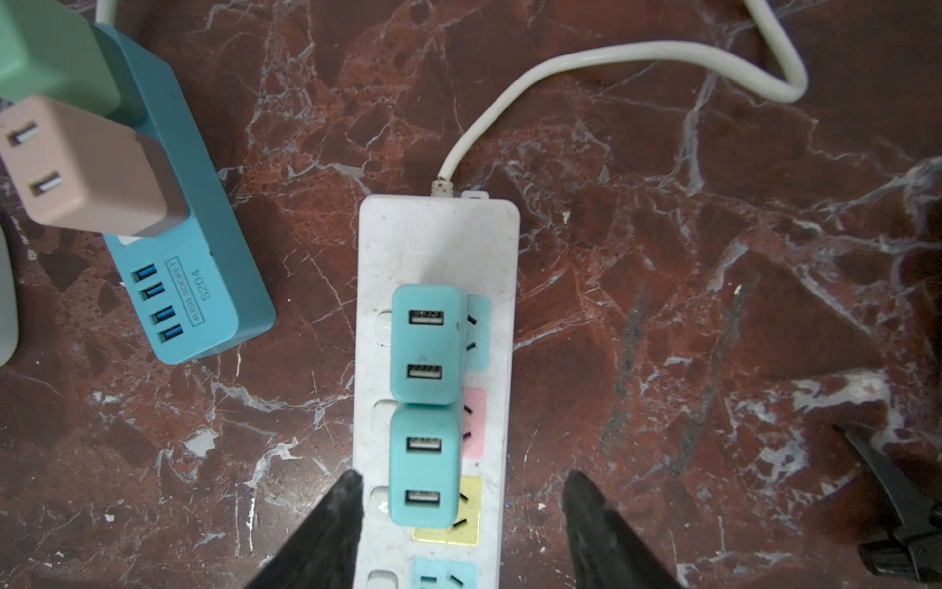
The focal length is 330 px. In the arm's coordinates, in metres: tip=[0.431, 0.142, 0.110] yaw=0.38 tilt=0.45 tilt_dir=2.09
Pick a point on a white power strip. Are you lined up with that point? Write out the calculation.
White power strip: pixel (430, 240)
Spot straight below the gripper: (459, 444)
Error right in the picture ≈ -0.016 m
Error up in the picture ≈ 0.074 m
Picture right, in the arm's axes = (cos(yaw), sin(yaw)) = (cos(0.38), sin(0.38)) = (0.929, 0.371)
Picture up, in the arm's axes = (-sin(yaw), cos(yaw)) = (-0.371, 0.929)
Move = error right * picture right + error up * picture up = -0.016 * (0.929, 0.371) + 0.074 * (-0.371, 0.929) = (-0.042, 0.063) m
New position = tip + move = (0.431, 0.142) + (-0.042, 0.063) = (0.389, 0.205) m
Length of the move = sqrt((-0.042)^2 + 0.063^2) = 0.076 m
Lined up (within 0.02 m)? 0.076 >= 0.02, so no
